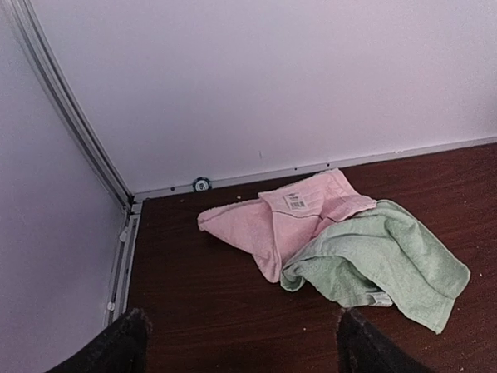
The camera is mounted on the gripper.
Question: The green towel located at x=377, y=251 would fall on which page of a book spread, right or left, if the image is printed as-is?
Answer: Right.

Question: Pulling the green towel located at x=377, y=251 toward the side edge of the photo it's closest to: left or right?
Answer: Right.

